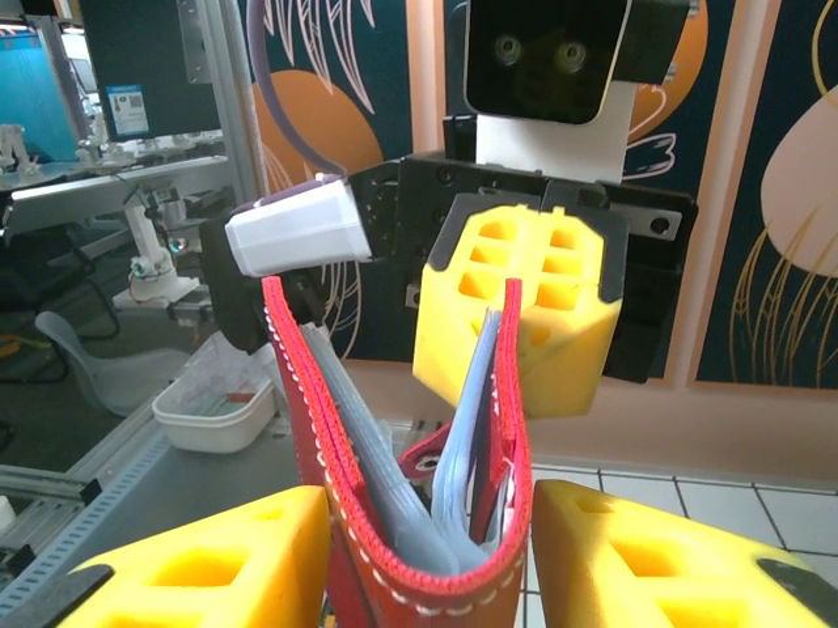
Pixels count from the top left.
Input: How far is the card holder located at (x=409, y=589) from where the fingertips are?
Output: about 19 millimetres
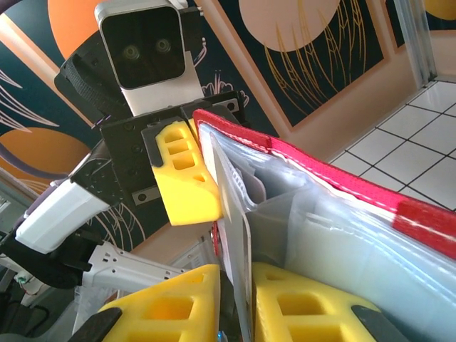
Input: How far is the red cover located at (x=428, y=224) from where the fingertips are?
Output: about 61 millimetres
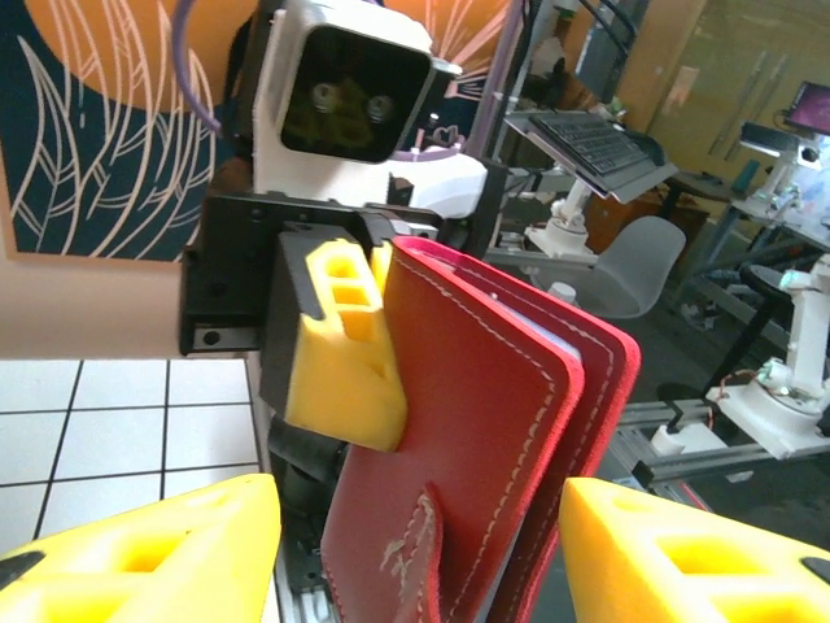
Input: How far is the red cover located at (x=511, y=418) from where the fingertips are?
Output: about 23 millimetres
